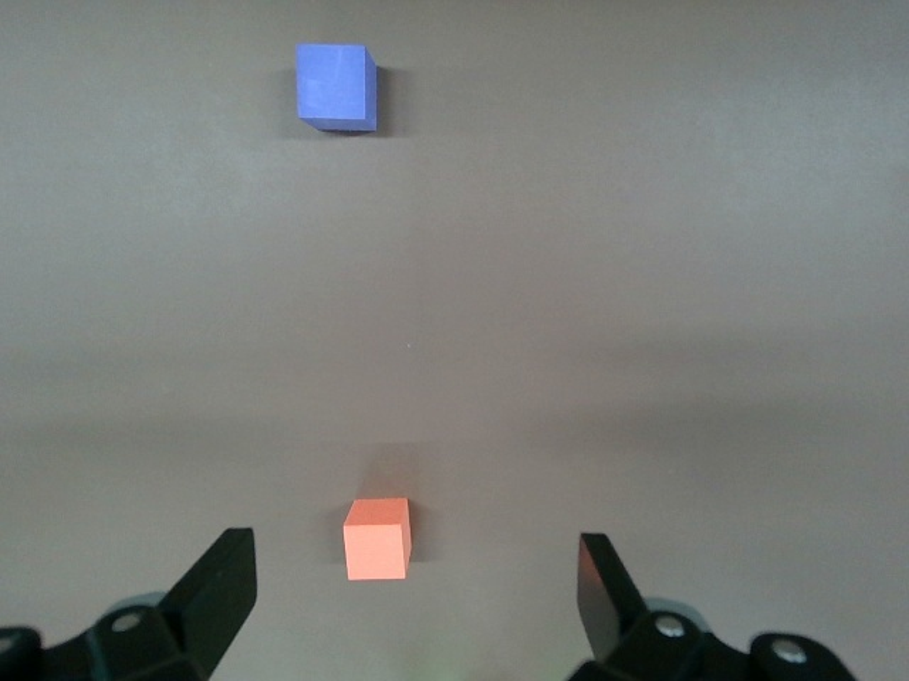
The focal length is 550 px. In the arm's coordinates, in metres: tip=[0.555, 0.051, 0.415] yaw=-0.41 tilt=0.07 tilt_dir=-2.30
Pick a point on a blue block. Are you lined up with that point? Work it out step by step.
Blue block: at (335, 74)
Going straight down, the gripper lands at: (452, 326)
Error right in the picture ≈ -0.096 m
Error up in the picture ≈ 0.231 m
Picture right, in the arm's axes = (cos(yaw), sin(yaw)) = (cos(-0.41), sin(-0.41)) = (0.917, -0.399)
Picture up, in the arm's axes = (-sin(yaw), cos(yaw)) = (0.399, 0.917)
Move = error right × picture right + error up × picture up = -0.096 × (0.917, -0.399) + 0.231 × (0.399, 0.917) = (0.004, 0.250) m
Goal = tip + move = (0.555, 0.051) + (0.004, 0.250) = (0.559, 0.301) m
Length of the move = √(0.004² + 0.250²) = 0.250 m
Lined up (within 0.02 m)? 0.250 ≥ 0.02, so no
